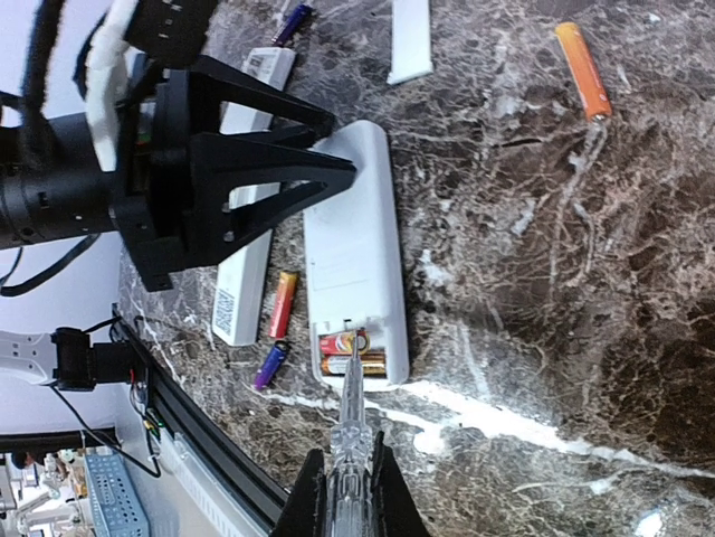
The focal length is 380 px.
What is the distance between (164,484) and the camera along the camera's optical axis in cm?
42.9

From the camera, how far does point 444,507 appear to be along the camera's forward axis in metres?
0.152

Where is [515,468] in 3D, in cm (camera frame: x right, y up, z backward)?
(6.9, -8.1, -13.1)

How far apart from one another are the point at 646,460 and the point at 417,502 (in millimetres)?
109

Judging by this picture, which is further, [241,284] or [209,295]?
[209,295]

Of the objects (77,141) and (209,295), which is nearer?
(77,141)

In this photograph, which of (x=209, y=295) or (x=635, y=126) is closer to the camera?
(x=635, y=126)

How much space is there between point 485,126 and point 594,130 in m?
0.048

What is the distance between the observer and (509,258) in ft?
0.465

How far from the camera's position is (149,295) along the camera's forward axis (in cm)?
46.7

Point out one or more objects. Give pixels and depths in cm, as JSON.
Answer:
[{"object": "white remote control", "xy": [352, 246], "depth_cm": 18.1}]

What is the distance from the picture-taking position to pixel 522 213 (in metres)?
0.138

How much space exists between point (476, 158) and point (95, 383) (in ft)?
1.792

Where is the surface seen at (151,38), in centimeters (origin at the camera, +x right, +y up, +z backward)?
(-5.7, 6.7, -8.7)

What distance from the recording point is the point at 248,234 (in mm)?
169

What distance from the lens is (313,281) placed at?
0.198m

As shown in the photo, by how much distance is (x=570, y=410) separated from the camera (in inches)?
4.69

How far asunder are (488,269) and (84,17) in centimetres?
83.4
